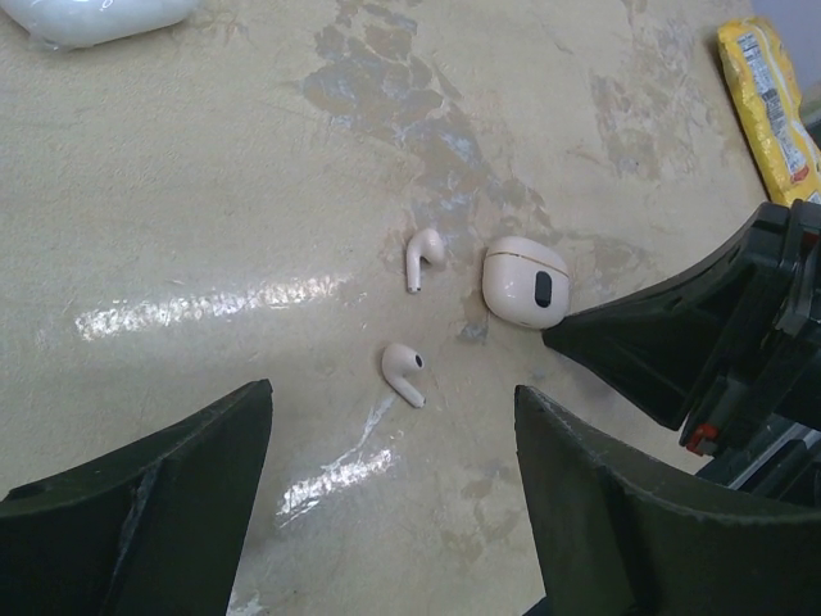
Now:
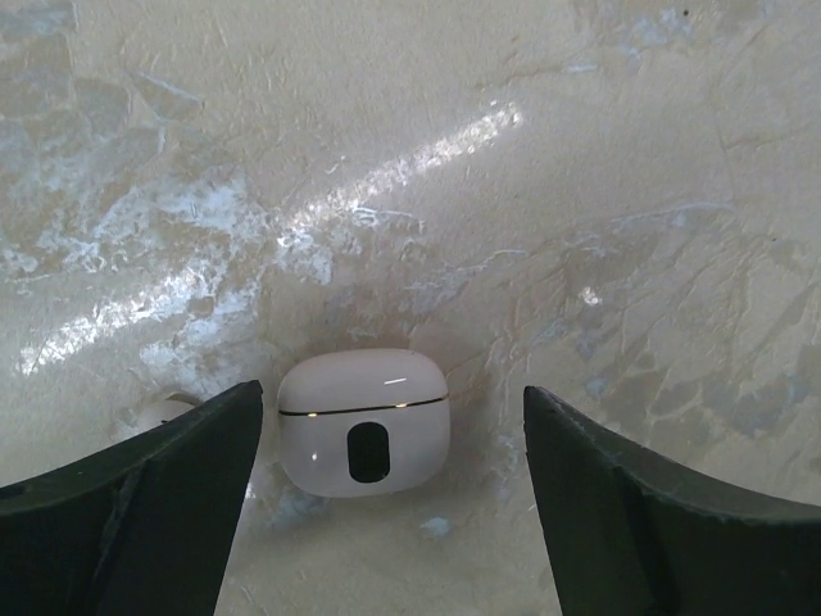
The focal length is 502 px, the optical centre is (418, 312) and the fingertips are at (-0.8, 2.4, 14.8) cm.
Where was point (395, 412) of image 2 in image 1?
[554, 273]
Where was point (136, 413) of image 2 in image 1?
[403, 238]
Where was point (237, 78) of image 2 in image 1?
[478, 95]
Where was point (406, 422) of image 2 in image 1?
[557, 281]
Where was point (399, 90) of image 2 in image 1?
[539, 137]
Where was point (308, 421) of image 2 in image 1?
[515, 261]
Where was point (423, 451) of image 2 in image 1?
[560, 303]
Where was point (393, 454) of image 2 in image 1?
[552, 295]
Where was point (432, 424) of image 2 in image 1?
[565, 289]
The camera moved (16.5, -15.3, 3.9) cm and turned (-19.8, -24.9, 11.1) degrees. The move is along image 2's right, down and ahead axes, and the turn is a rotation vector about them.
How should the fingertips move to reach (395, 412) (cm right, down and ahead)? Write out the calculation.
Match in image 1: (554, 273)
Lens distortion: small
With the camera's turn undone = (554, 273) rotated by (19.8, 24.9, -11.1) degrees = (842, -20)
Shift in x = 842 - 395 = 447 px
Pixels from centre = 842 - 418 = 424 px
Depth = (focal length * move right - pixels from centre * move ahead) / shift = (502 * 16.5 - 424 * 3.9) / 447 = (8283 - 1653.6) / 447 = 6629.4 / 447 = 14.8 cm
Right of the camera = (x - centre x) * depth / focal length = (395 - 418) * 14.8 / 502 = -0.7 cm
Down from the camera = (y - centre y) * depth / focal length = (412 - 312) * 14.8 / 502 = 2.9 cm
From the fingertips = (right, down, depth) - fingertips = (-0.7, 2.9, 14.8) - (-0.8, 2.4, 14.8) = (0.1, 0.5, 0.0) cm
Between the fingers? yes
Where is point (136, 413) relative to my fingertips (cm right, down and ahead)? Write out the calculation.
Match in image 1: (403, 238)
Lens distortion: small
With the camera's turn undone = (403, 238) rotated by (19.8, 24.9, -11.1) degrees = (609, 7)
Shift in x = 609 - 136 = 473 px
Pixels from centre = 609 - 418 = 191 px
Depth = (focal length * move right - pixels from centre * move ahead) / shift = (502 * 16.5 - 191 * 3.9) / 473 = (8283 - 744.9) / 473 = 7538.1 / 473 = 15.9 cm
Right of the camera = (x - centre x) * depth / focal length = (136 - 418) * 15.9 / 502 = -8.9 cm
Down from the camera = (y - centre y) * depth / focal length = (413 - 312) * 15.9 / 502 = 3.2 cm
From the fingertips = (right, down, depth) - fingertips = (-8.9, 3.2, 15.9) - (-0.8, 2.4, 14.8) = (-8.1, 0.8, 1.1) cm
Between the fingers? no
